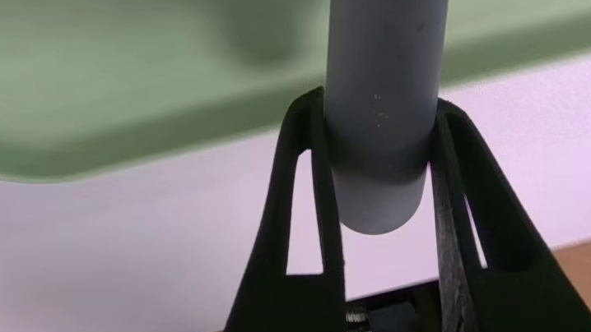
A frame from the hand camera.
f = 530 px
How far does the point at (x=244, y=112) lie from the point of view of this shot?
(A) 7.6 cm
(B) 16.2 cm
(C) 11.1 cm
(B)

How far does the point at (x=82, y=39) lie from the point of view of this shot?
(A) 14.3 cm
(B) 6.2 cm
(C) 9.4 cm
(A)

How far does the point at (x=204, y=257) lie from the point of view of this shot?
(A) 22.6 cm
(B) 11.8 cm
(A)

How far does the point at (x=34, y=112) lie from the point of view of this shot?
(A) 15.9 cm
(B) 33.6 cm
(A)

